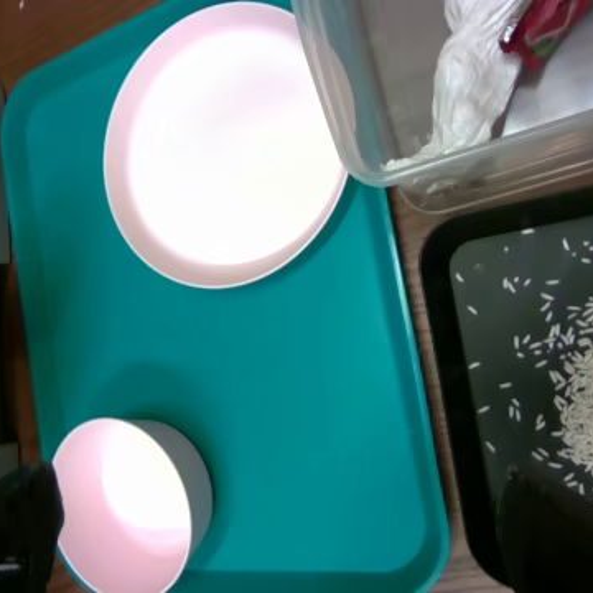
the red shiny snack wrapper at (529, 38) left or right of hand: right
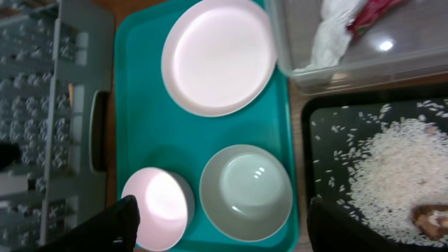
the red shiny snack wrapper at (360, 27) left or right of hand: right
